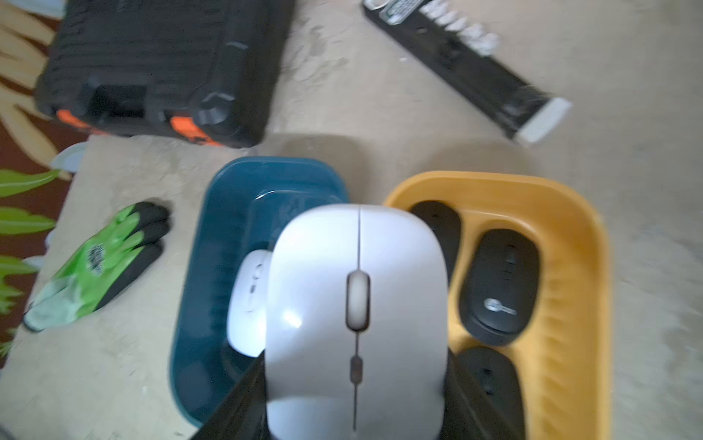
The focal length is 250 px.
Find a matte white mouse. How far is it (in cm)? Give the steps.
Pixel: (355, 359)
Edges: (266, 321), (447, 323)
Apparent size = √((447 − 266)² + (323 − 321)²) = 181 px
Physical size ≈ 5.4 cm
Distance from the camera = focal length × physical size / apparent size = 250 × 5.4 / 181 = 7.5 cm
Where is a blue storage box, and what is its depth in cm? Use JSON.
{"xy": [262, 190], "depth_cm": 30.8}
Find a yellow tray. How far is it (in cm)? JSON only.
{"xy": [560, 352], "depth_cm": 21.2}
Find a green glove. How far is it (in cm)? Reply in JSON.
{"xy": [121, 251], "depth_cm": 34.2}
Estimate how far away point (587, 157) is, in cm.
24.2
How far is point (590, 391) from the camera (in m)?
0.175
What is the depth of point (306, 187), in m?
0.293
